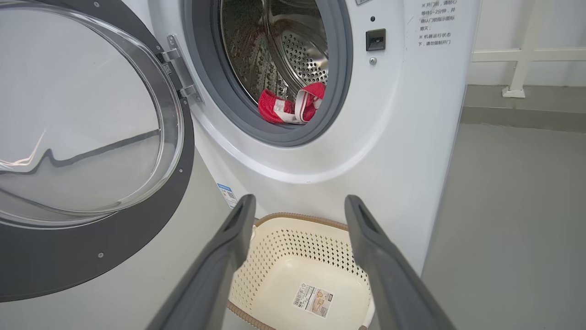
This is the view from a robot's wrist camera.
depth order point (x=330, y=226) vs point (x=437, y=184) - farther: Point (x=330, y=226).
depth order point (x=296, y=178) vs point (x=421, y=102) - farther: Point (x=296, y=178).
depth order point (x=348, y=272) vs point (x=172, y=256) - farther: Point (x=172, y=256).
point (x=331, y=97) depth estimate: 13 inches.
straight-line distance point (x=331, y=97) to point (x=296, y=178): 8 inches.
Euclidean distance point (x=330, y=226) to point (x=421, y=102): 12 inches.
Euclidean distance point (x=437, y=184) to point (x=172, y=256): 28 inches.
